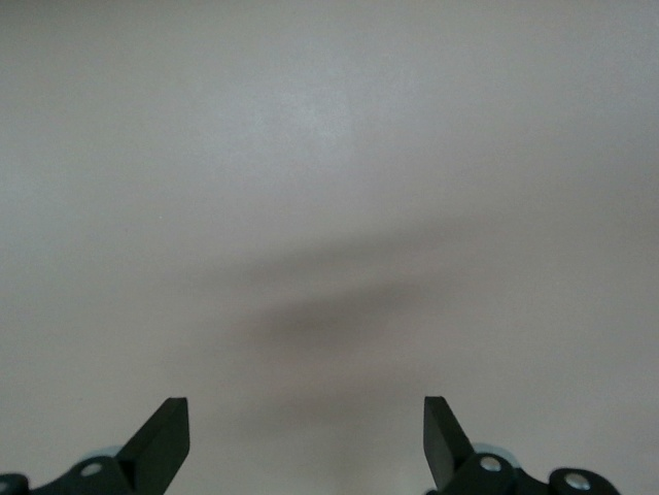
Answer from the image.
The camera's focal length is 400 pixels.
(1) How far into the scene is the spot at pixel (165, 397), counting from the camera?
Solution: 574 mm
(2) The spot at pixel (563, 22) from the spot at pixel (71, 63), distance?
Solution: 605 mm
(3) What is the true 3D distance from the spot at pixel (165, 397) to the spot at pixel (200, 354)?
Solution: 87 mm
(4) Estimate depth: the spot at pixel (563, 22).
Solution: 487 mm
